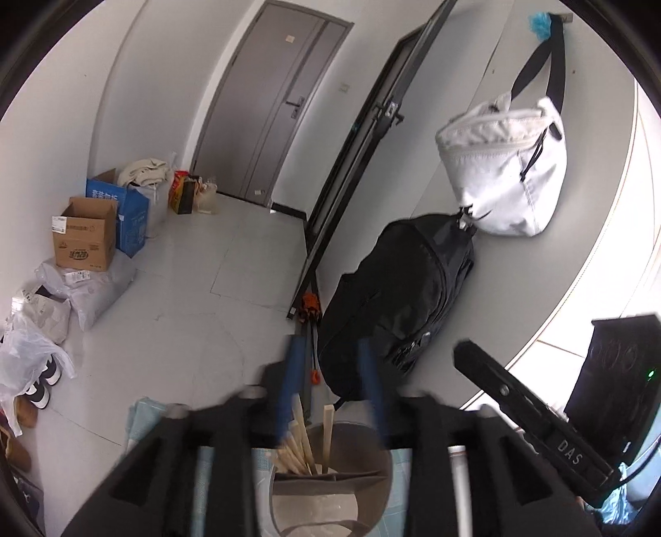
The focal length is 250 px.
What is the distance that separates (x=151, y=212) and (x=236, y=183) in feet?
4.05

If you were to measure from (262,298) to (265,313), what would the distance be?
4.46 inches

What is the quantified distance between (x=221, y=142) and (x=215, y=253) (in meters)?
1.27

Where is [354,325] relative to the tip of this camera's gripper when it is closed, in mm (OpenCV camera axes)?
(53, 58, 415)

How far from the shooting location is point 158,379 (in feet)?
2.12

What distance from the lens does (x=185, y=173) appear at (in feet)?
4.86

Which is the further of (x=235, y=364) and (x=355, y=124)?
(x=355, y=124)

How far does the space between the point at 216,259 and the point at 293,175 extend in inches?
49.91

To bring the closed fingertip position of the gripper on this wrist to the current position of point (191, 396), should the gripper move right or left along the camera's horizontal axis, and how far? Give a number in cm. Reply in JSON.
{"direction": "left", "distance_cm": 44.2}

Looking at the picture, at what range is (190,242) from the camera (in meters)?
1.33

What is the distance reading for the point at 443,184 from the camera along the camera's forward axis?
24.57 inches

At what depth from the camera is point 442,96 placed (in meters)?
0.69

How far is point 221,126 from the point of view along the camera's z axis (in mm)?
1827

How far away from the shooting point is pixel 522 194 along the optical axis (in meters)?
0.30

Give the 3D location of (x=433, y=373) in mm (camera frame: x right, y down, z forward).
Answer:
(224, 197, 498)

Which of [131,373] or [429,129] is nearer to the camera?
[131,373]

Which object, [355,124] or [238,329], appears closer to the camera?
[238,329]

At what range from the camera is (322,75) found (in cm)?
168.1

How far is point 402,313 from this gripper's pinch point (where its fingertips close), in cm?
34.3

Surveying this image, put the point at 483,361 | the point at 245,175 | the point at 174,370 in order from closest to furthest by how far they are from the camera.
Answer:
the point at 483,361
the point at 174,370
the point at 245,175

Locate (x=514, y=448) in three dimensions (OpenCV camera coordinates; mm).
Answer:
(57, 51, 51)

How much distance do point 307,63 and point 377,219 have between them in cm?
182.3

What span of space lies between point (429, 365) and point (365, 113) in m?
1.96

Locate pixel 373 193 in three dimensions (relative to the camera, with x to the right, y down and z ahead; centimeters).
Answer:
(18.9, -38.5, 105.0)

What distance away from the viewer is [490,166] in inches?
11.13

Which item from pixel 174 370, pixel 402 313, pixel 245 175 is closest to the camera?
pixel 402 313

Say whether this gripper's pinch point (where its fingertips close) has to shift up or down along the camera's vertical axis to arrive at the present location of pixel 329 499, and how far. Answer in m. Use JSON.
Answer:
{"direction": "down", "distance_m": 0.191}
